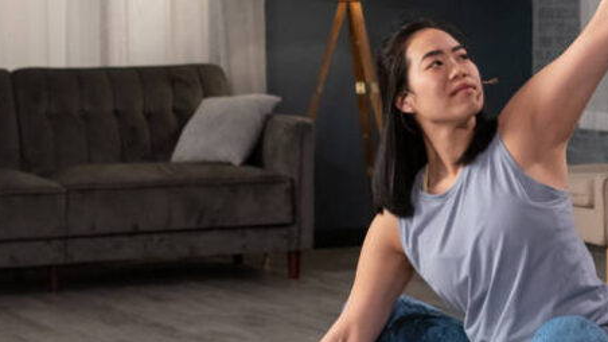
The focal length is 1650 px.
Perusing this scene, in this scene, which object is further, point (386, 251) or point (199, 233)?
point (199, 233)

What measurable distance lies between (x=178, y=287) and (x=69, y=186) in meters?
0.57

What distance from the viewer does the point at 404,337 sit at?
9.48ft

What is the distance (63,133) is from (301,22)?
1327 millimetres

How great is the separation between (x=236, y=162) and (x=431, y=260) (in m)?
3.81

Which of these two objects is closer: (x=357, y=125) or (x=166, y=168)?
(x=166, y=168)

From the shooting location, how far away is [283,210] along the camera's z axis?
6.40 meters

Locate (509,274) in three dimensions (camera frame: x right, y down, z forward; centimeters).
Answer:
(33, 17, 266)

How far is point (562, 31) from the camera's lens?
25.1 ft

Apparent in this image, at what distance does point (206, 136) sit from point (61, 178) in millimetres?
648

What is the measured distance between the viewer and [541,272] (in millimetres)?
2653

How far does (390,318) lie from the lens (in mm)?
2924

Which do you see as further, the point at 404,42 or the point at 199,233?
the point at 199,233

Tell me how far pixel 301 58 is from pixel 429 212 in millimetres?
4793

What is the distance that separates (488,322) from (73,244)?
3.59 metres

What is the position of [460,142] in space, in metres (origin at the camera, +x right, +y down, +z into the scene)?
(0.26, -0.05, 2.71)

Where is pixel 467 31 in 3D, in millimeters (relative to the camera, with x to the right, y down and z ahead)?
(764, -652, 7684)

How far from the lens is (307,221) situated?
6.45 meters

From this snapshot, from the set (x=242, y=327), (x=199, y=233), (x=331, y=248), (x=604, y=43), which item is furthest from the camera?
(x=331, y=248)

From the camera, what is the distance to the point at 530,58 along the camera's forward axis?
7.90m

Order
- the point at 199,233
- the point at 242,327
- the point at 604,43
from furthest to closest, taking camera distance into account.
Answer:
the point at 199,233 → the point at 242,327 → the point at 604,43

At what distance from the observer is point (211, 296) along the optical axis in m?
6.03

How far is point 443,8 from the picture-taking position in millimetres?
7691
